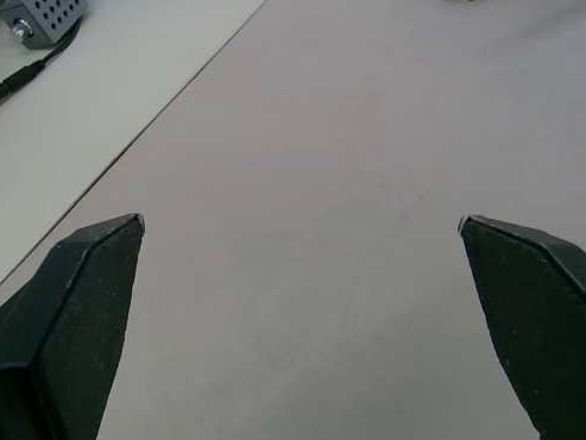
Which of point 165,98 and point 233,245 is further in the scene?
point 165,98

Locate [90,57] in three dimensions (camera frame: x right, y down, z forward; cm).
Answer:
(-16.2, -13.1, 35.8)

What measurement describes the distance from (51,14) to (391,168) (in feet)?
0.989

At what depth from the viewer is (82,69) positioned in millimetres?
349

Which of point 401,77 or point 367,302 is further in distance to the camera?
point 401,77

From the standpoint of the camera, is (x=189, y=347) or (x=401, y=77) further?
(x=401, y=77)

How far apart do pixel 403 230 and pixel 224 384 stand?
4.52 inches

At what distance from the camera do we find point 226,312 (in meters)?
0.221

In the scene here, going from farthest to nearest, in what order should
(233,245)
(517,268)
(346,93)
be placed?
1. (346,93)
2. (233,245)
3. (517,268)

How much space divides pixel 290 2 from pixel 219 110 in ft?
0.454

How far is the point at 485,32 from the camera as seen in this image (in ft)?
1.092

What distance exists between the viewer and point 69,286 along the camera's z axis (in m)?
0.065

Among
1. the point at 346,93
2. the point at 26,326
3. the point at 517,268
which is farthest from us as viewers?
the point at 346,93

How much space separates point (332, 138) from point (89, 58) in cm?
21.5

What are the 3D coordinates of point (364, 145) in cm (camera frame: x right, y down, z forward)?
(4.2, -4.4, 27.9)

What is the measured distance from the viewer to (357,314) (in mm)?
215

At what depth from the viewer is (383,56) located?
0.328 meters

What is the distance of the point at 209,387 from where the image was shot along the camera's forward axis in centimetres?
20.1

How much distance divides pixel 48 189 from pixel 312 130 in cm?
16.7

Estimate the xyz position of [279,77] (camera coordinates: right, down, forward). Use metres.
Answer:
(-0.009, -0.100, 0.324)

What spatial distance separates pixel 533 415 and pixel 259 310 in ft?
0.492

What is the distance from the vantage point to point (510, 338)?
0.291ft

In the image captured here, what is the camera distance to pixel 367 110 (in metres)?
0.297
